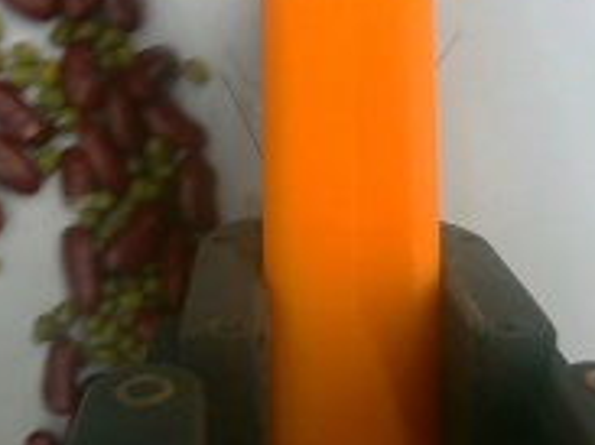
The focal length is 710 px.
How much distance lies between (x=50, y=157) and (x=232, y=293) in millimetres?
78

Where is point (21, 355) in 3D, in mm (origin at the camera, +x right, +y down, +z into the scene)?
(-53, 25, 132)

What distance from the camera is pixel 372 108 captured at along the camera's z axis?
0.073m

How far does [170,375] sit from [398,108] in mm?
35

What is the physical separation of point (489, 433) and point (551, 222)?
124 millimetres

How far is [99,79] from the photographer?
142mm

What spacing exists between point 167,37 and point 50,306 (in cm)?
6.0

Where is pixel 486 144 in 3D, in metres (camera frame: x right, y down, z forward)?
(0.046, -0.019, 0.176)

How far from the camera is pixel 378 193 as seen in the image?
0.239 feet

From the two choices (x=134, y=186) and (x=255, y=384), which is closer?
(x=255, y=384)

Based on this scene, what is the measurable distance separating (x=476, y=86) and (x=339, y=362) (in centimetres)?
12.1

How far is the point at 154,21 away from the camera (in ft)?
0.486

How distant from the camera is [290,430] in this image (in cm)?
7.3

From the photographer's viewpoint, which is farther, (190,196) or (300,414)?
(190,196)

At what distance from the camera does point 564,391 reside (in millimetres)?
65

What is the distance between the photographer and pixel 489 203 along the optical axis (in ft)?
0.572

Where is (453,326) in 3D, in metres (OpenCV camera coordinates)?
(0.016, 0.010, 0.070)

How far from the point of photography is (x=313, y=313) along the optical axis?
7.2cm

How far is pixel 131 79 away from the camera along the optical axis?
0.473 ft

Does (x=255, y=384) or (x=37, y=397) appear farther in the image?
(x=37, y=397)

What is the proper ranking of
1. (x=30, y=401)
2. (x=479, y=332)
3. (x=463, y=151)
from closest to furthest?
(x=479, y=332) → (x=30, y=401) → (x=463, y=151)

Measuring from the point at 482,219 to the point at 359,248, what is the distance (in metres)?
0.108

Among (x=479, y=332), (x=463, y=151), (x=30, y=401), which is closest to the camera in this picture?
(x=479, y=332)
